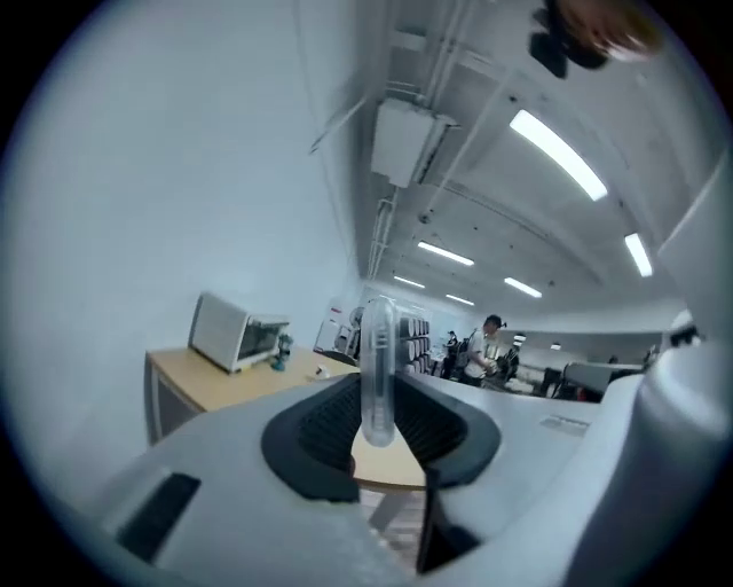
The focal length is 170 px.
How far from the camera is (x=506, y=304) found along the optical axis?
4868mm

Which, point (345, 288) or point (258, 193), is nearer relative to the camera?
point (258, 193)

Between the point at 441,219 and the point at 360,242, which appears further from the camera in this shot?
the point at 360,242

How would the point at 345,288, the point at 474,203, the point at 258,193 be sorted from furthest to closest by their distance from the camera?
the point at 345,288 → the point at 474,203 → the point at 258,193

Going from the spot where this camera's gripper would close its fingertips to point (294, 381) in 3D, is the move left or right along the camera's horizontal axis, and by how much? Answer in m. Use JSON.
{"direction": "left", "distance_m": 0.369}

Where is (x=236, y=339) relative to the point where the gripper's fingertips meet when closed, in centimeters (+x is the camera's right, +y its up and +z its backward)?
(-51.6, -13.5, -43.8)

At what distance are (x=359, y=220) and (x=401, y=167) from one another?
1614 mm

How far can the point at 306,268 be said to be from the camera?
5.431ft

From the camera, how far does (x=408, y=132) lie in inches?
50.21

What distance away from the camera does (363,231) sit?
4051 millimetres

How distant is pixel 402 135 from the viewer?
1329 mm

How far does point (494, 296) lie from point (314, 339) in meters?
5.654

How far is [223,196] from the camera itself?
0.530 meters

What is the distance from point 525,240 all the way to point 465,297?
2768 mm

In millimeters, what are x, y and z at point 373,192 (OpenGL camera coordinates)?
(70, 1871, -3020)

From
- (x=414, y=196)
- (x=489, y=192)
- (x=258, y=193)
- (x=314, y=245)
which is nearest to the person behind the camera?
(x=258, y=193)

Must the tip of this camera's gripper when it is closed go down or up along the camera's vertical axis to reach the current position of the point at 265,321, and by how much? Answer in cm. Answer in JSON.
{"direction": "down", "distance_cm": 7.8}

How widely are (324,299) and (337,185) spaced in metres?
1.706

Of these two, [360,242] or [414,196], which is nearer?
[414,196]

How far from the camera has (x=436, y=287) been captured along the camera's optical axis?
5472 mm

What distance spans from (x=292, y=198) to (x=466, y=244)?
14.017 feet

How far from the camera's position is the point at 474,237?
11.892ft

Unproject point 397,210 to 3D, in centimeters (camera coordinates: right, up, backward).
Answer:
(63.7, 184.3, -373.4)

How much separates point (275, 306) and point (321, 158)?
1.211 metres

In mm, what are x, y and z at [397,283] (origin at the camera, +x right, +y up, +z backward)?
(900, 220, -5544)

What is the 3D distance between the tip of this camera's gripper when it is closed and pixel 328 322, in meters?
3.052

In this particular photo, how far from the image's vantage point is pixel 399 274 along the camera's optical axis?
5.565 meters
